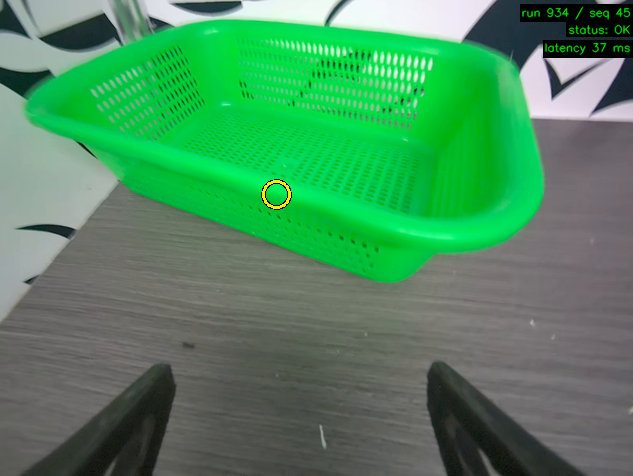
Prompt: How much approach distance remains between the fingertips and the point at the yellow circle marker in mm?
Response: 71 millimetres

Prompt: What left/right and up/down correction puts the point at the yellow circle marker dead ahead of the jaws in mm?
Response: left: 8 millimetres / up: 40 millimetres

